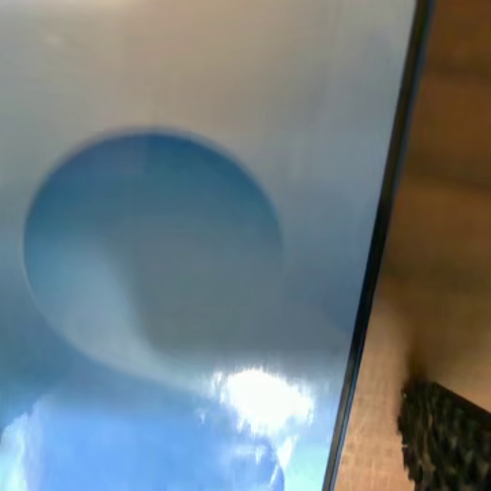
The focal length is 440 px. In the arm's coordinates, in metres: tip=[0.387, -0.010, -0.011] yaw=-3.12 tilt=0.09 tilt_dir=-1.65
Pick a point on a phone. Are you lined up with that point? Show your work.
Phone: at (158, 137)
Spot straight below the gripper: (189, 402)
Offset right in the picture ≈ -0.005 m
Offset up in the picture ≈ 0.057 m
Picture right, in the arm's axes = (cos(yaw), sin(yaw)) = (cos(-3.12), sin(-3.12)) = (-1.000, -0.022)
Picture up, in the arm's axes = (-sin(yaw), cos(yaw)) = (0.022, -1.000)
Move = offset right · picture right + offset up · picture up = -0.005 · (-1.000, -0.022) + 0.057 · (0.022, -1.000) = (0.006, -0.057) m
New position = tip + move = (0.387, -0.010) + (0.006, -0.057) = (0.393, -0.067) m
Length of the move = √(0.006² + (-0.057)²) = 0.057 m
Lined up (within 0.02 m)? 0.057 ≥ 0.02, so no
